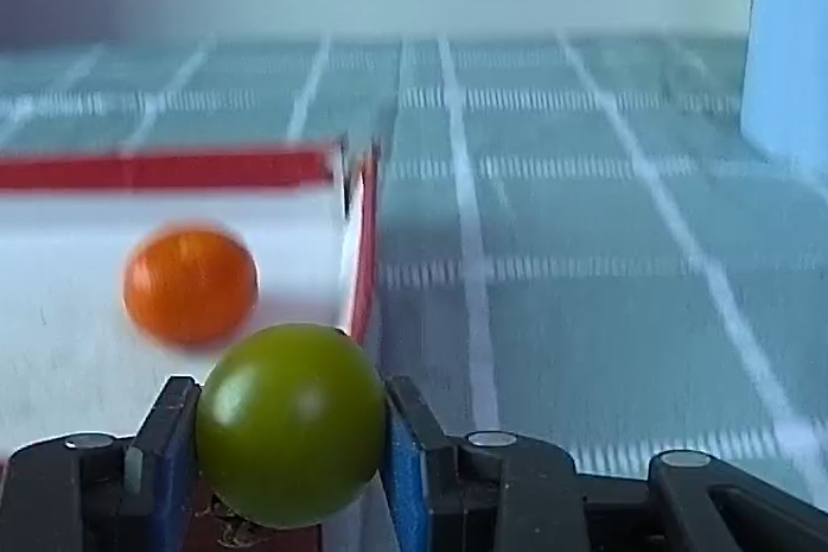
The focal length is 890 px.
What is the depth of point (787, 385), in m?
0.244
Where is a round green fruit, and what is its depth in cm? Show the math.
Location: (293, 418)
Edge pixels: (281, 324), (297, 531)
Apparent size = √((297 − 281)² + (531 − 324)²) = 208 px
Real size ≈ 3.1 cm
Depth = focal length × real size ÷ apparent size = 890 × 3.1 ÷ 208 = 13.3 cm
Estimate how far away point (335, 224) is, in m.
0.367
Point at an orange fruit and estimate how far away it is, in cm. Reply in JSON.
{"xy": [192, 284], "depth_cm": 28.1}
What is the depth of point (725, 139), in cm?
44.6
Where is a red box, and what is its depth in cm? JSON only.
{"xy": [358, 276], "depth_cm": 27.8}
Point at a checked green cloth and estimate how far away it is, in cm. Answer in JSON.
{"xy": [714, 347], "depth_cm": 27.0}
